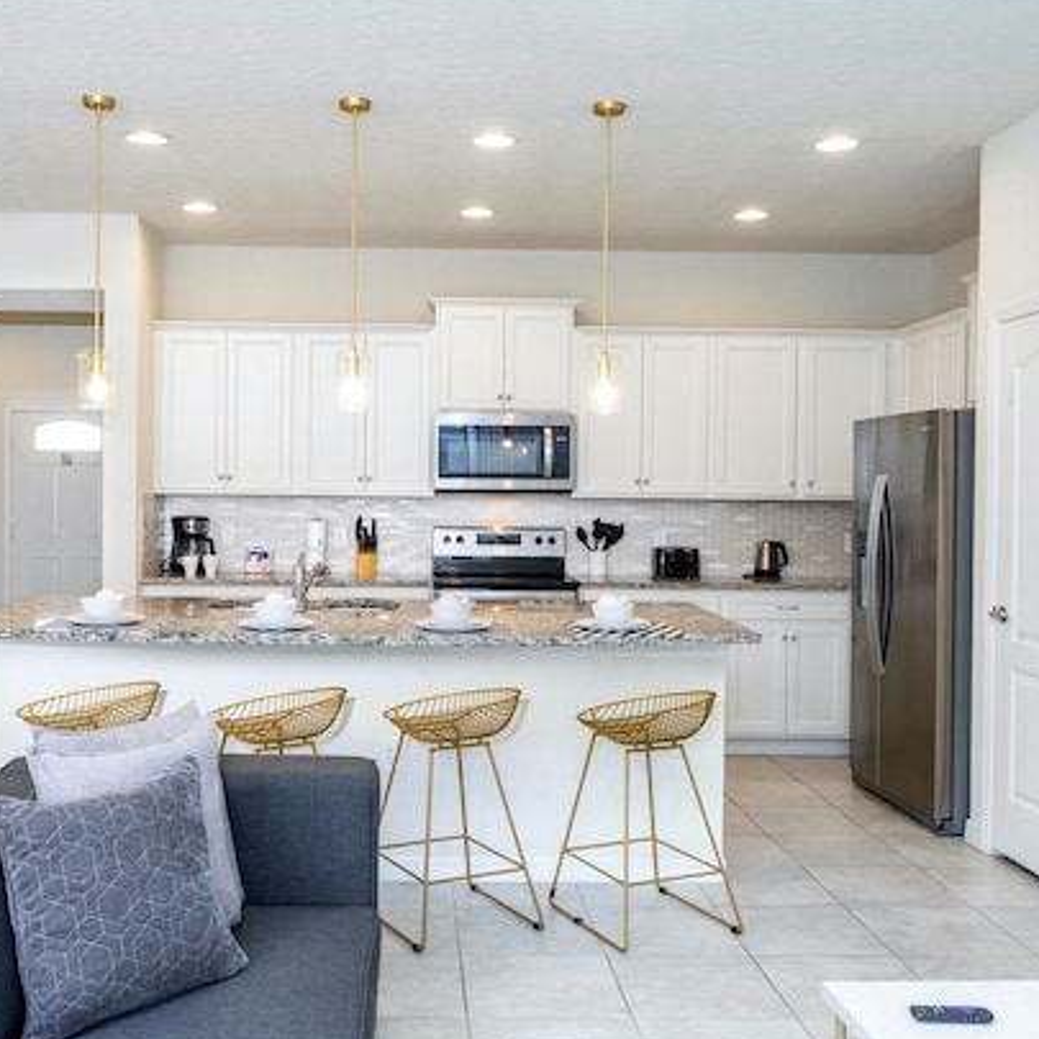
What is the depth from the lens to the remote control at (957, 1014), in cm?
204.3
